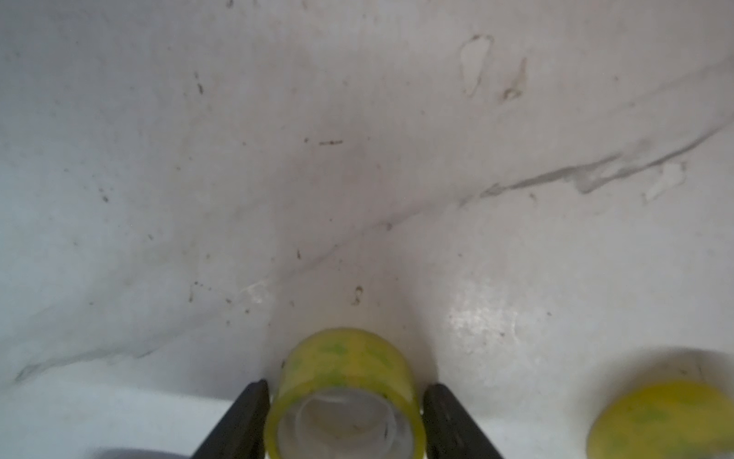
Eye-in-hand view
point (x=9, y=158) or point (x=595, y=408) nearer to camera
point (x=9, y=158)
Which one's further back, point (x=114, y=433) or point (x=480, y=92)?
point (x=114, y=433)
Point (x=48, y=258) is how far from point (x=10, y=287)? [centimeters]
1.7
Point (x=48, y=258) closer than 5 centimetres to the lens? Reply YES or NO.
NO
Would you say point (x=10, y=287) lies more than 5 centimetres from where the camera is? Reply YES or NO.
YES
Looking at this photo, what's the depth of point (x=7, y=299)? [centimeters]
8.7
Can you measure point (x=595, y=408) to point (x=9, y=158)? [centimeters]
18.0
